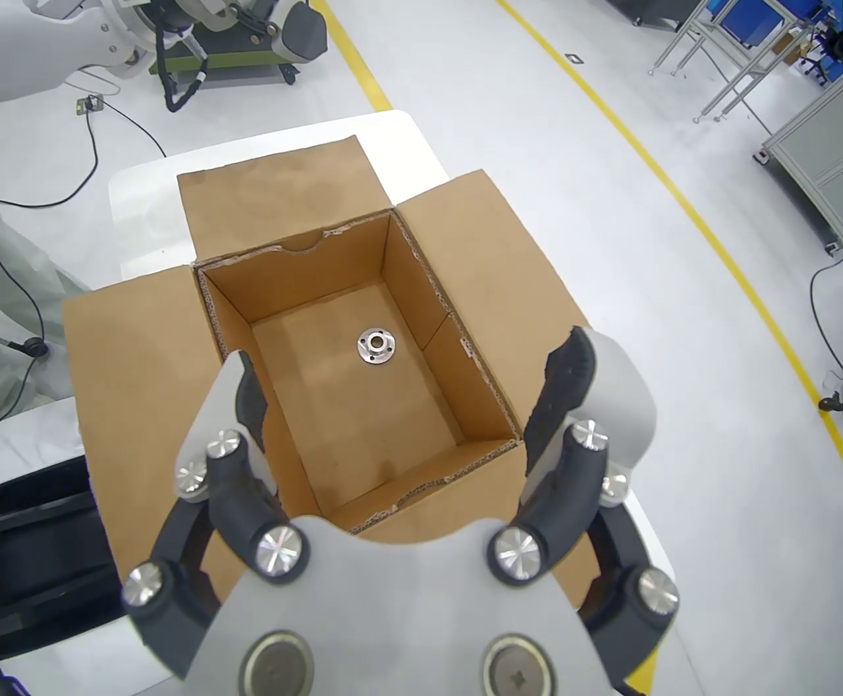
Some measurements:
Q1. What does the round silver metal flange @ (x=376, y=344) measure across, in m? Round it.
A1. About 0.06 m.

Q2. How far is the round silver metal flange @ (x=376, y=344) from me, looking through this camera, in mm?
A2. It's about 474 mm away.

